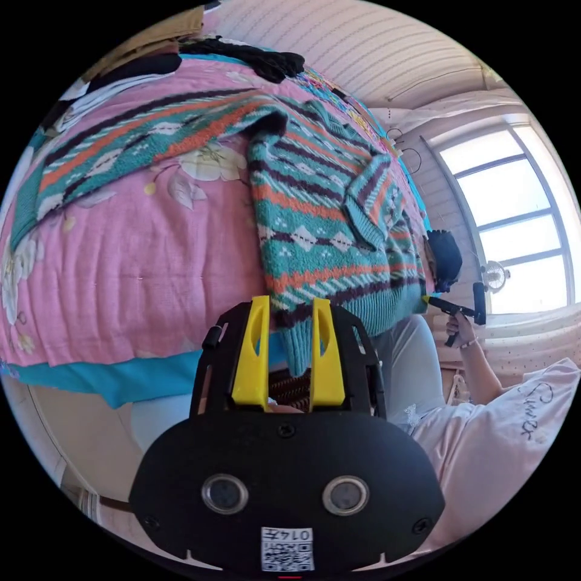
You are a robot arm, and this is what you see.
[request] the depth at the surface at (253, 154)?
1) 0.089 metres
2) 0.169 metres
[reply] 2)
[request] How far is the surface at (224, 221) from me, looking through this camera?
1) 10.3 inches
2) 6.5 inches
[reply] 2)
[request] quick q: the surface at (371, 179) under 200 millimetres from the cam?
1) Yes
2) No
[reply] 2)
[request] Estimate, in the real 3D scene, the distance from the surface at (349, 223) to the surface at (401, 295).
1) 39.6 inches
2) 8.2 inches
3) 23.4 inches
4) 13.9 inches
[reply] 2)
